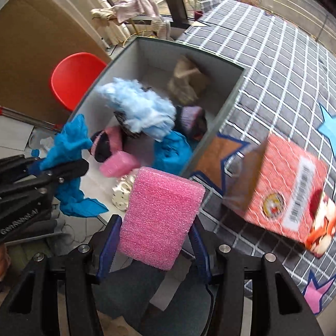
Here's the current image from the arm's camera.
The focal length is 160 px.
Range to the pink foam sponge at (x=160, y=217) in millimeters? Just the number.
101
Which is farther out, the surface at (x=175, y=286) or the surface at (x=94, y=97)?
surface at (x=175, y=286)
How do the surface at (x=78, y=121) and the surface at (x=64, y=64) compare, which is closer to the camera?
surface at (x=78, y=121)
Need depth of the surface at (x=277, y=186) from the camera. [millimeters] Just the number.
107
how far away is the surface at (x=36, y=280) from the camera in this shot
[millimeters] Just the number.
38
